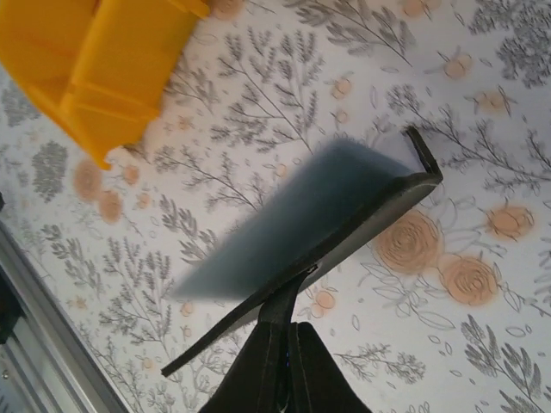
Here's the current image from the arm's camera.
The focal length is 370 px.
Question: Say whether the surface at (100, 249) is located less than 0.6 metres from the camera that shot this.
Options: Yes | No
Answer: Yes

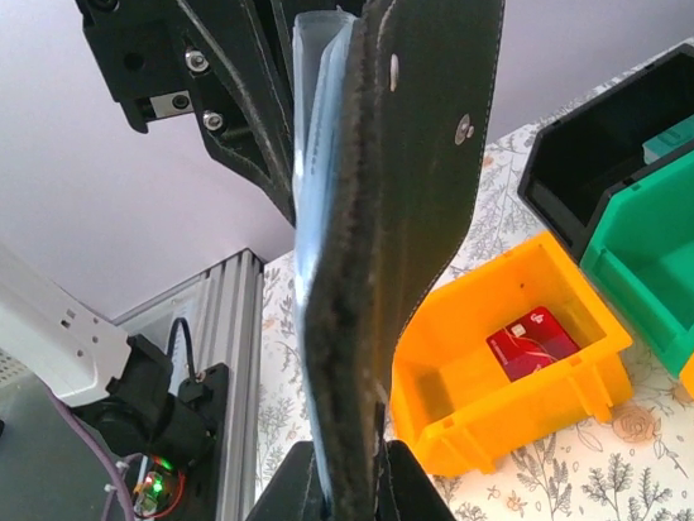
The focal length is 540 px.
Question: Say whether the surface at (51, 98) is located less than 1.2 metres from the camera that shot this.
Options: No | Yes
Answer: Yes

